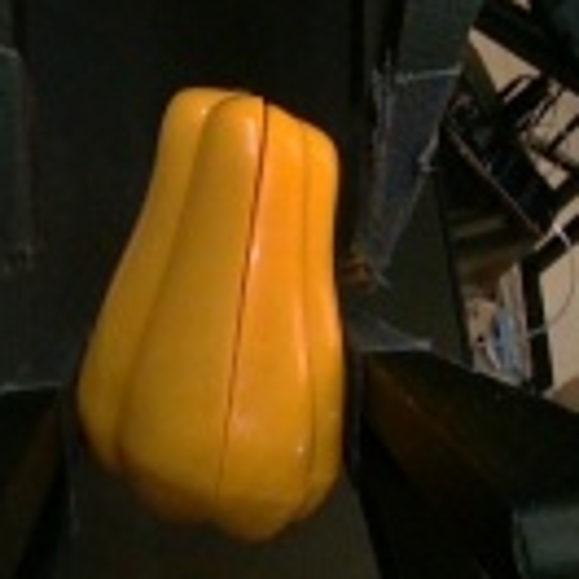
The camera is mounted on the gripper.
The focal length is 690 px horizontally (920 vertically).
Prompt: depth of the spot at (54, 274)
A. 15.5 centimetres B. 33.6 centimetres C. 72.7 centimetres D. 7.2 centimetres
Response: B. 33.6 centimetres

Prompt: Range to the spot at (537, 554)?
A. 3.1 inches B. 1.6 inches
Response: A. 3.1 inches

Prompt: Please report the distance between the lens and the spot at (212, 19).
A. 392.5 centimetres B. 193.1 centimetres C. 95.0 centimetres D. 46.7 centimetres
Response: D. 46.7 centimetres

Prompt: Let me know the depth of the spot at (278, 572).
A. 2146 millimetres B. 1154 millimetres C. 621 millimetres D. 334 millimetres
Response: D. 334 millimetres

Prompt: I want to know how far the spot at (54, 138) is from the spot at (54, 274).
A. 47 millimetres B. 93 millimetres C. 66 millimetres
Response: C. 66 millimetres

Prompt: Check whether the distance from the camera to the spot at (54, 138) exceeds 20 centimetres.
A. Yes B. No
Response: A. Yes

